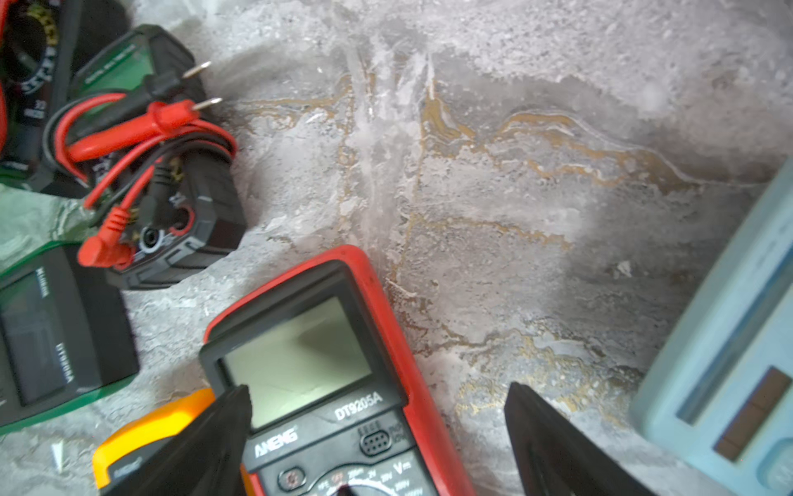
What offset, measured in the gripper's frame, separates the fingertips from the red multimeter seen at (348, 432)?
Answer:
left: 0.6 inches, down: 1.2 inches, forward: 0.3 inches
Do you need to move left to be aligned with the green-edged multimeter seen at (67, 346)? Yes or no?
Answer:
yes
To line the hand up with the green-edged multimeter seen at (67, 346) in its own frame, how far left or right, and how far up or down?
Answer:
left: 6.7 inches, down: 1.0 inches
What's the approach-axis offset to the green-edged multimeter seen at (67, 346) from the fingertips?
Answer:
1.8 inches
